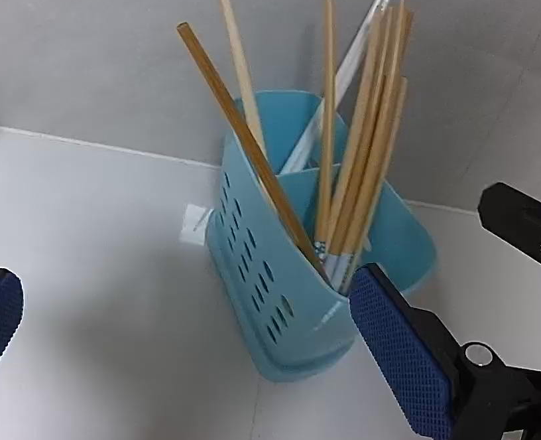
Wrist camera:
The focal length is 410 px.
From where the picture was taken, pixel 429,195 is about 41.8 centimetres away.
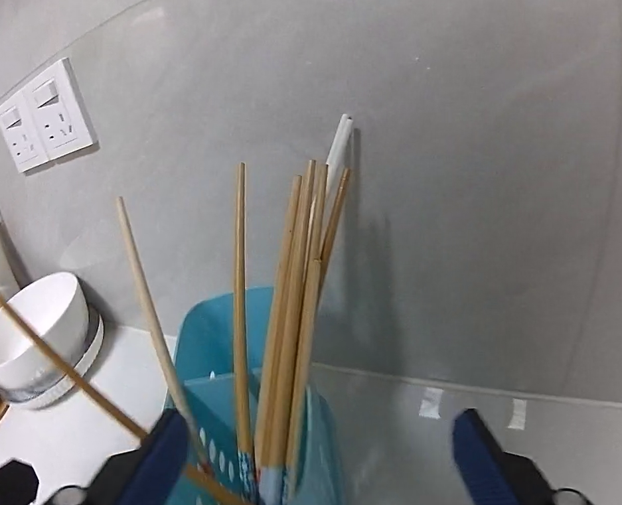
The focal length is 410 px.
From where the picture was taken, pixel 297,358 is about 20.0 centimetres away.
